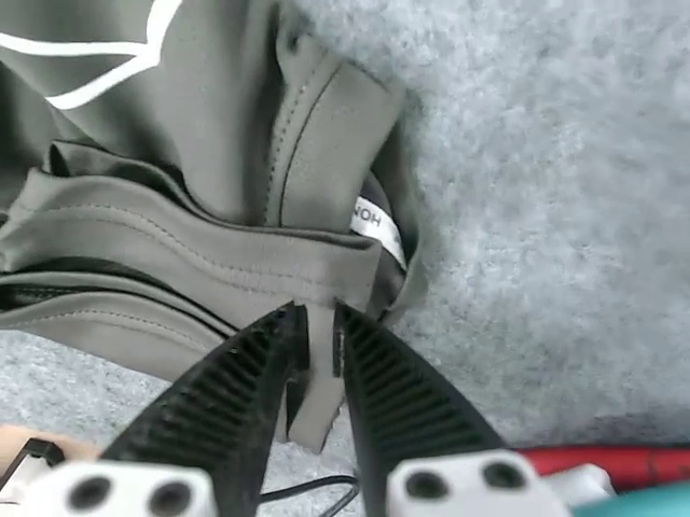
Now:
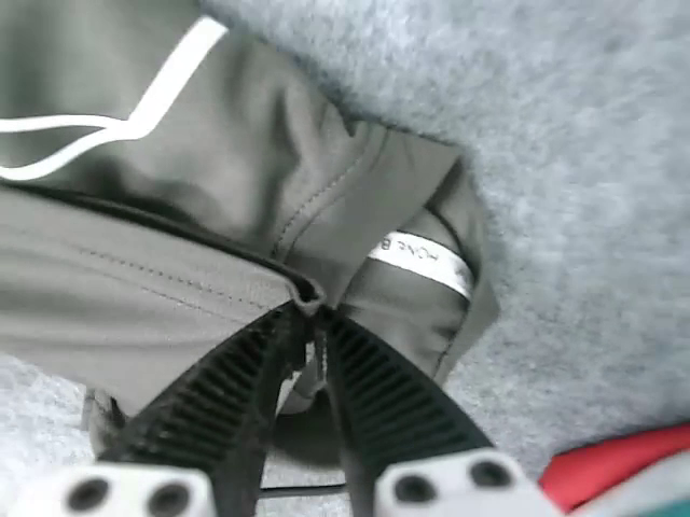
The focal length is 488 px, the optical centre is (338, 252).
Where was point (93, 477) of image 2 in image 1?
on the gripper
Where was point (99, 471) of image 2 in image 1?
on the gripper
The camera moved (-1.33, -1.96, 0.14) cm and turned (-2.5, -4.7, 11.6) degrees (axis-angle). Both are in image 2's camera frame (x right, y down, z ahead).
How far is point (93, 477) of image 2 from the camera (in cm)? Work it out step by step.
Same point in image 1: it moves with the camera, so can't triangulate
Depth ≈ 7.5 cm
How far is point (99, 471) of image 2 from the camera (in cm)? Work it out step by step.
Same point in image 1: it moves with the camera, so can't triangulate
Depth ≈ 7.6 cm
